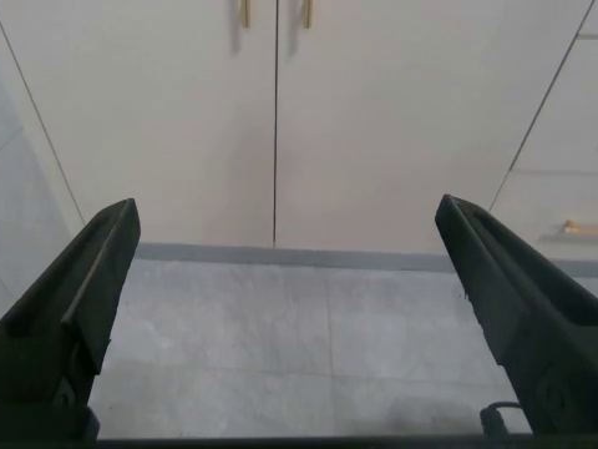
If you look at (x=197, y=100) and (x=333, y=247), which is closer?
(x=197, y=100)

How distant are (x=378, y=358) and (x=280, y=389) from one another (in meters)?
0.208

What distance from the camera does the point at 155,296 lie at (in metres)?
0.888

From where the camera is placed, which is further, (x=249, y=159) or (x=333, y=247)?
(x=333, y=247)

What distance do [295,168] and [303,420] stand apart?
1.500ft

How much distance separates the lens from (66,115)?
64.4 cm

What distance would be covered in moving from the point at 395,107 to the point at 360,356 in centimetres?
48.2

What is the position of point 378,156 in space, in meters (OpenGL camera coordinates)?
(0.136, 0.120, -0.727)

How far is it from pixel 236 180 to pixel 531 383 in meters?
0.697

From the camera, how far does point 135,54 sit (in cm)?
58.3

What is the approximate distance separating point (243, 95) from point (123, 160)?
25.8 centimetres

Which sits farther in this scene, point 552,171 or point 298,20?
point 552,171

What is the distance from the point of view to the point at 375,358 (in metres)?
0.828

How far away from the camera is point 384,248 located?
90.0cm

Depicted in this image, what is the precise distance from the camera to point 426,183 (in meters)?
0.775

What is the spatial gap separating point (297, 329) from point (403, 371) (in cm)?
22.4

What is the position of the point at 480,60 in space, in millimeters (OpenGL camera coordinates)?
(263, 240, -615)

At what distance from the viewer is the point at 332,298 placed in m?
0.920

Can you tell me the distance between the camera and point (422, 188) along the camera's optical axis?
30.80 inches

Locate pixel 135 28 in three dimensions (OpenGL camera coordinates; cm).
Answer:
(-23.6, 28.2, -55.8)

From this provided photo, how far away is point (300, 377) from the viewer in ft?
2.586

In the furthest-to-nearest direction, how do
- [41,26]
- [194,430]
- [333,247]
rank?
[333,247] → [194,430] → [41,26]

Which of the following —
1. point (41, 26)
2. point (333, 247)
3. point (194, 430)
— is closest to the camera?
point (41, 26)
